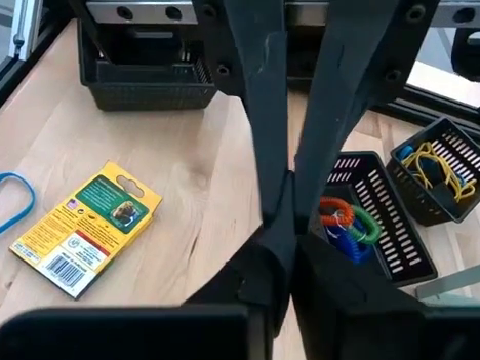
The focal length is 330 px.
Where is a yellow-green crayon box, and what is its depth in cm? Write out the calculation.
Pixel: (75, 240)
Opposite edges: (42, 274), (134, 178)
Span in the image = sqrt((134 - 42)**2 + (274 - 178)**2) = 133 px
True span ~ 11.4 cm
Distance = focal length * true span / span in the image = 330 * 11.4 / 133 = 28.3 cm
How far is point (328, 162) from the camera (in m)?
0.086
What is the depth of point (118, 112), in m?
0.390
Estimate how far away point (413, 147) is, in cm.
44.6
